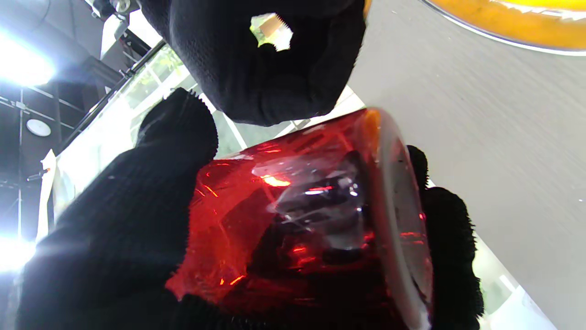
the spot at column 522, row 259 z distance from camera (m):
0.321
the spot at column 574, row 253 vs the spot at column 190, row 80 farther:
spot at column 190, row 80
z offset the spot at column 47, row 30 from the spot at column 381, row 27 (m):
2.584
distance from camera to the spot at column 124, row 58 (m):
3.619
